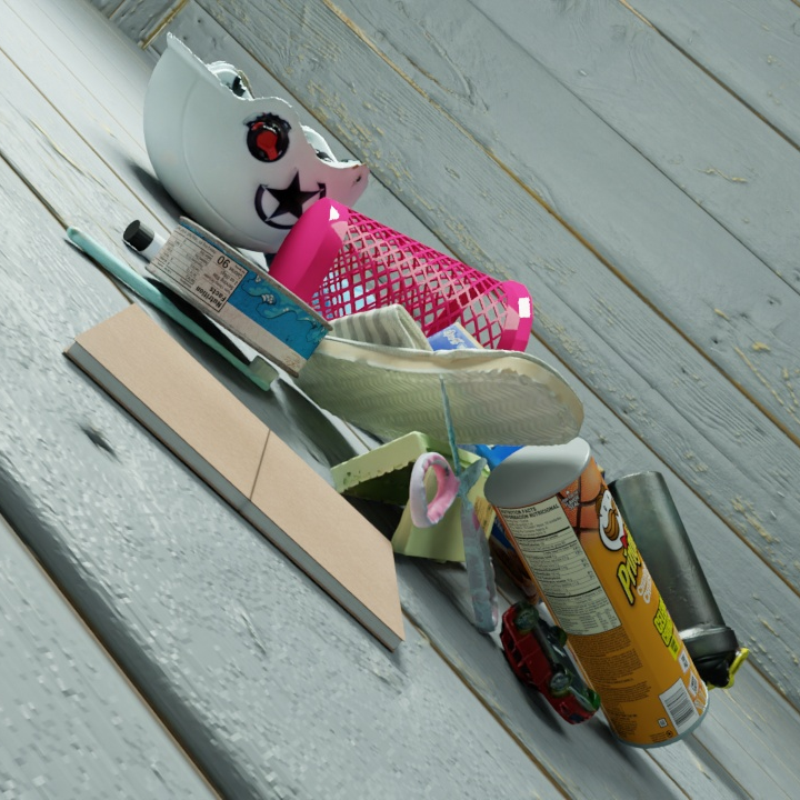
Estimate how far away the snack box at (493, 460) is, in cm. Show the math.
Edges: (454, 324), (536, 602)
True size across the view ~ 25.4 cm
Apparent size = sqrt((536 - 454)**2 + (602 - 324)**2) = 290 px
Focal length ~ 1020 px
Depth = focal length * true size / apparent size = 1020 * 25.4 / 290 = 89.3 cm
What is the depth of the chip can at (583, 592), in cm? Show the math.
Edges: (525, 446), (679, 739)
True size across the view ~ 22.7 cm
Apparent size = sqrt((679 - 525)**2 + (739 - 446)**2) = 331 px
Depth = focal length * true size / apparent size = 1020 * 22.7 / 331 = 70.0 cm
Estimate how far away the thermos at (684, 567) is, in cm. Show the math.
Edges: (631, 473), (732, 683)
True size across the view ~ 23.4 cm
Apparent size = sqrt((732 - 631)**2 + (683 - 473)**2) = 233 px
Depth = focal length * true size / apparent size = 1020 * 23.4 / 233 = 102.4 cm
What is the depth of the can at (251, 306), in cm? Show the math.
Edges: (165, 243), (315, 350)
True size across the view ~ 12.8 cm
Apparent size = sqrt((315 - 165)**2 + (350 - 243)**2) = 184 px
Depth = focal length * true size / apparent size = 1020 * 12.8 / 184 = 71.0 cm
